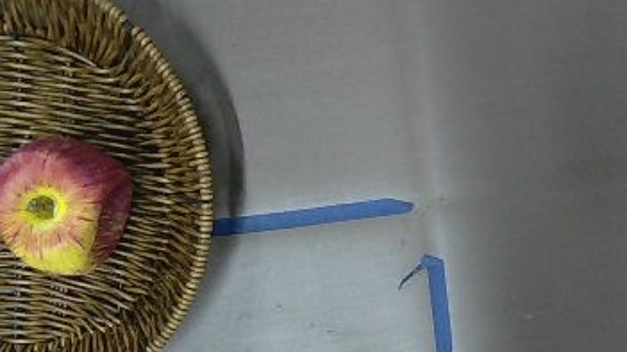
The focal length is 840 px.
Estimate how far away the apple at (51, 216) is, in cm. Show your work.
Physical size ~ 6.9 cm
Edge pixels: (28, 264), (89, 143)
Size in the image = sqrt((89 - 28)**2 + (264 - 143)**2) = 136 px
Depth = focal length * physical size / size in the image = 840 * 6.9 / 136 = 42.6 cm
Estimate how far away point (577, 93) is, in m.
0.465
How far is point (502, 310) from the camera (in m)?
0.492
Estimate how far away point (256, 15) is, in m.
0.464
